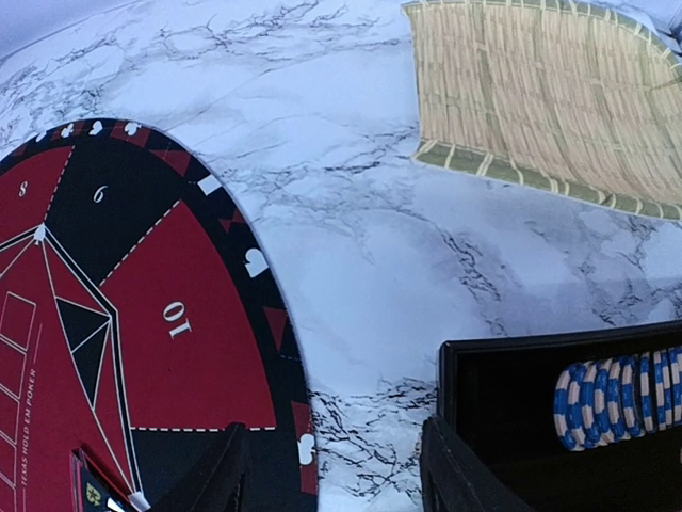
The picture puts the spot at pixel (x=257, y=53) at a depth of 23.7 cm.
In camera coordinates, the spot at pixel (x=236, y=114) has a depth of 22.2 cm.
Ranking the spot at pixel (x=205, y=214) and the spot at pixel (x=526, y=449) by depth, the farther comes out as the spot at pixel (x=205, y=214).
Of the pair the spot at pixel (x=355, y=380) and the spot at pixel (x=296, y=139), the one farther out is the spot at pixel (x=296, y=139).
Judging by eye, the spot at pixel (x=104, y=444) is 16.8 cm from the camera.
The spot at pixel (x=526, y=449) lies at a distance from the spot at pixel (x=355, y=380) of about 8.4 cm.
Taking depth into account, the spot at pixel (x=257, y=53) and the spot at pixel (x=296, y=139) are 8.9 cm apart.
